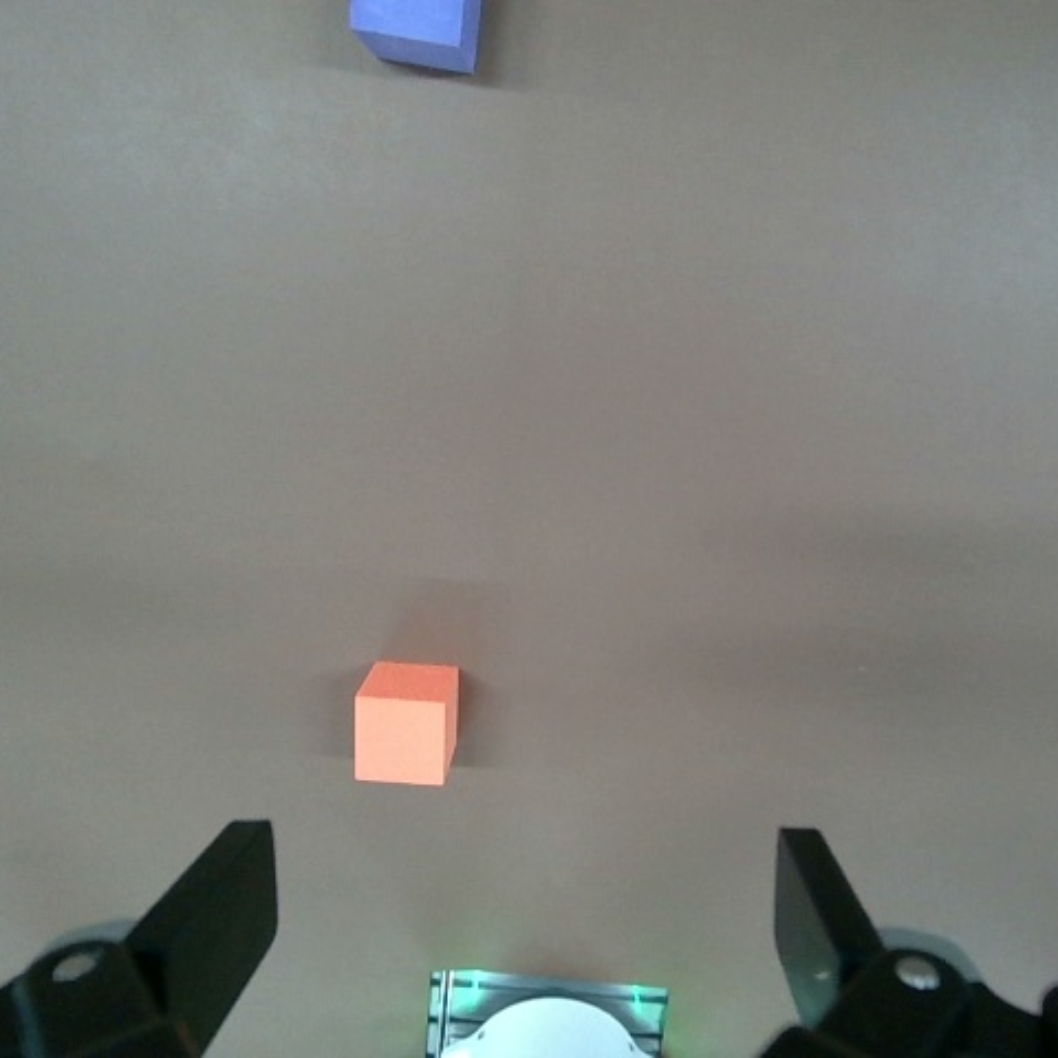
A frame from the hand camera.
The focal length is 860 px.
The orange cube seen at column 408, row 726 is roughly three inches across.
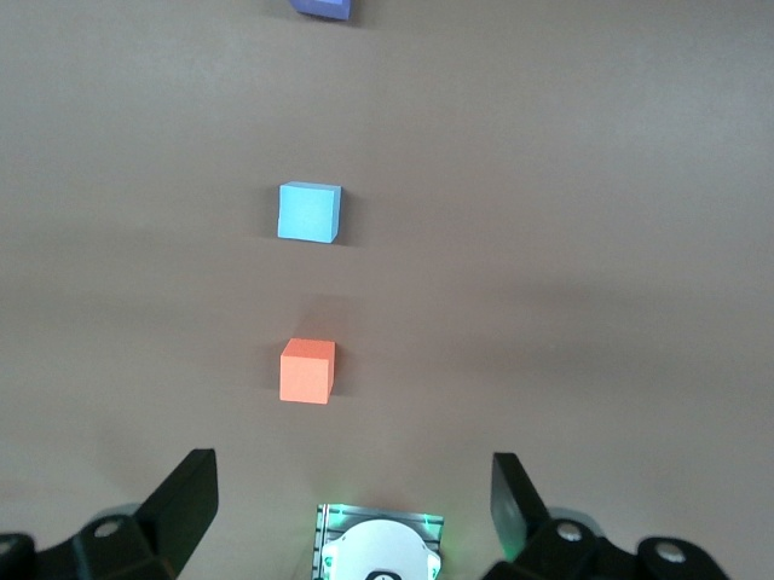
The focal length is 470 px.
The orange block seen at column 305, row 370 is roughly three inches across.
